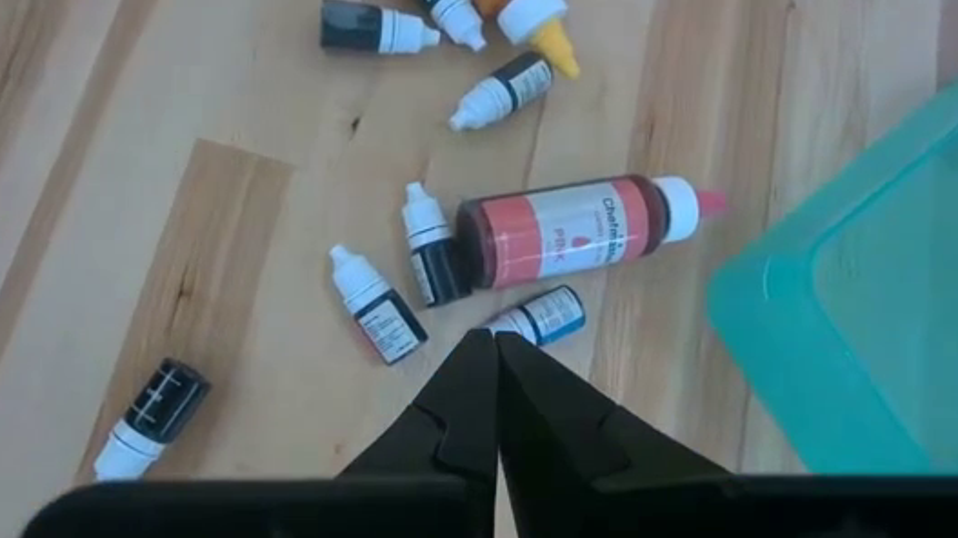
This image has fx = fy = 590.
Q: Could you tell me whether the pink-labelled bottle at (x=549, y=231) would fit into a gap 10 millimeters wide?
A: no
Q: What's the camera's distance to the pink-labelled bottle at (x=549, y=231)? (in millimeters) Digits only.
A: 218
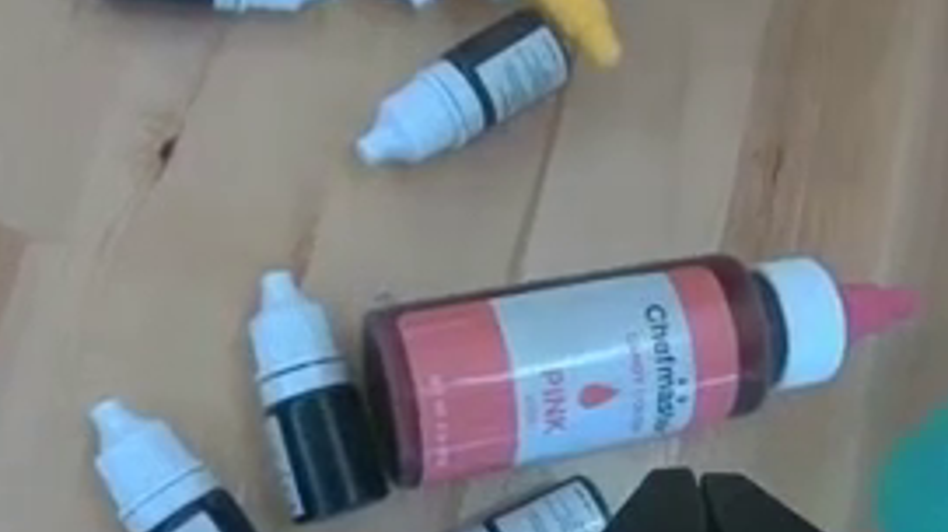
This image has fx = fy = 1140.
Q: What's the camera's distance to the pink-labelled bottle at (x=550, y=369)? (in millimeters) Digits only.
A: 212
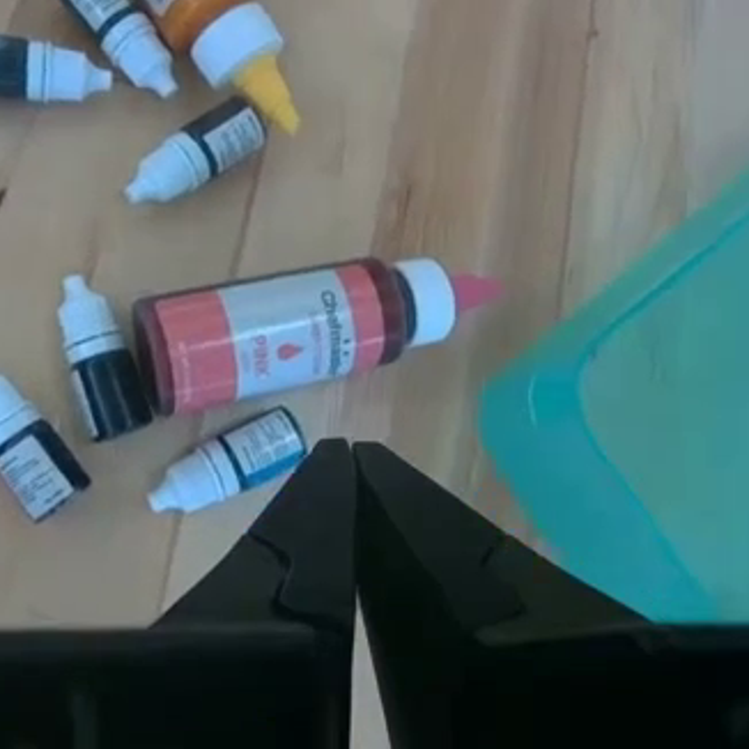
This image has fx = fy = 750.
Q: What's the camera's distance to the pink-labelled bottle at (x=253, y=336)? (in millimeters) Digits only.
A: 209
